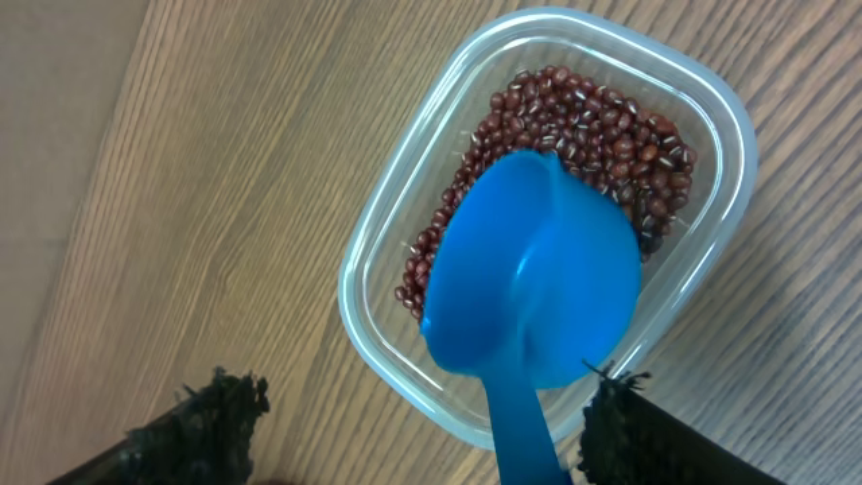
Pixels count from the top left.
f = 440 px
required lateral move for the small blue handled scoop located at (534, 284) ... right
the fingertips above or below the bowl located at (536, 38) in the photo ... below
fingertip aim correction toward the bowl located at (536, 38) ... right: 4.0 centimetres, up: 7.2 centimetres
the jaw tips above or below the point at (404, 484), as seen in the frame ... above
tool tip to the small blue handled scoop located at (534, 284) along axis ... 3.8 centimetres
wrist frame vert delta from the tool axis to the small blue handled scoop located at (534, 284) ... up: 0.7 centimetres
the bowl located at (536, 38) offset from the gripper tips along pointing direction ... 10.5 centimetres
